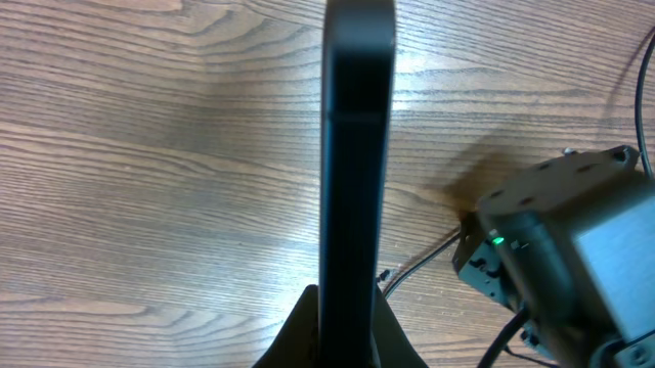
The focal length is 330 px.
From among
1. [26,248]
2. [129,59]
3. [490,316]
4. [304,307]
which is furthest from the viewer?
[490,316]

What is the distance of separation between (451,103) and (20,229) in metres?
0.408

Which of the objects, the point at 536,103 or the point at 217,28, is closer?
the point at 217,28

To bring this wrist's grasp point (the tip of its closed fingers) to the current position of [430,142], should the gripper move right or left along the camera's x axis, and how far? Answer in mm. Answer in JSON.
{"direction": "right", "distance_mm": 97}

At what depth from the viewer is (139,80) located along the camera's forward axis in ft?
0.900

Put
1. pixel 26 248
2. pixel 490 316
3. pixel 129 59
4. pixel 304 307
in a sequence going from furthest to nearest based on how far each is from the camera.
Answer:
pixel 490 316, pixel 26 248, pixel 129 59, pixel 304 307

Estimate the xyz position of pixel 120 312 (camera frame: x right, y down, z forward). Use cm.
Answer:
(-20.7, 12.7, 32.8)

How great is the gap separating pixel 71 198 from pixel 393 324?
13.11 inches

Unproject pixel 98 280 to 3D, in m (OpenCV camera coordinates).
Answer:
(-0.221, 0.093, 0.317)

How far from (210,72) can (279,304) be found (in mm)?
233

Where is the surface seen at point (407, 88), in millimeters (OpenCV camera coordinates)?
(71, -86, 298)

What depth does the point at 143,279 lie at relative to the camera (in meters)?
0.321

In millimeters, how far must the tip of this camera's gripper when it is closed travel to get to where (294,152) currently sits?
219

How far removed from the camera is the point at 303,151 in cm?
30.3

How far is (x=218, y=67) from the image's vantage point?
278 millimetres

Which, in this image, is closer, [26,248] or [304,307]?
[304,307]

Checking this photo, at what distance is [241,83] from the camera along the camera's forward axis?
0.283 metres

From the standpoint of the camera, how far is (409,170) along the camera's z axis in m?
0.318

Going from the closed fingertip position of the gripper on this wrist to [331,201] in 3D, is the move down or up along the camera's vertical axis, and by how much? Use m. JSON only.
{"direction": "up", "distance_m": 0.031}

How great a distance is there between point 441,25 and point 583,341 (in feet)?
0.826

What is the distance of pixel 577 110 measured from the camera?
0.319m

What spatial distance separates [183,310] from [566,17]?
1.494 ft

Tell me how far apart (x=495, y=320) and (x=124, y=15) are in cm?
46.9

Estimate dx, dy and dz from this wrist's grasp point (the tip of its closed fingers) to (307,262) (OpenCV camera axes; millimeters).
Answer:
(-20, 44, 238)

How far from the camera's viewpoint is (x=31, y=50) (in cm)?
26.1

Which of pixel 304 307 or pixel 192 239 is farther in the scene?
pixel 192 239

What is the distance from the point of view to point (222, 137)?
0.961 ft
